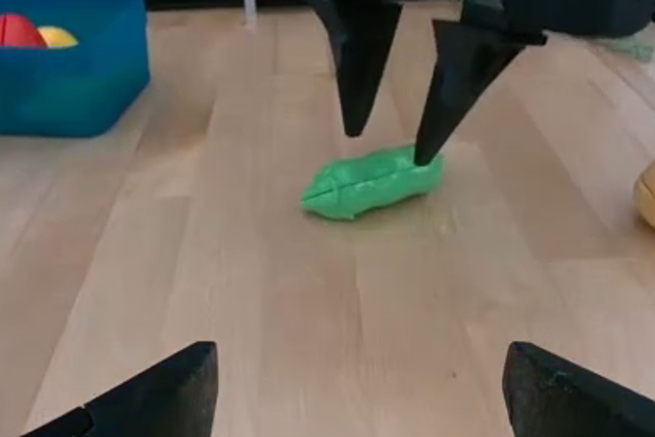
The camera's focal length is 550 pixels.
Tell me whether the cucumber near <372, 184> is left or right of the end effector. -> Right
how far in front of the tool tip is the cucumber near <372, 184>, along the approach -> 200 mm
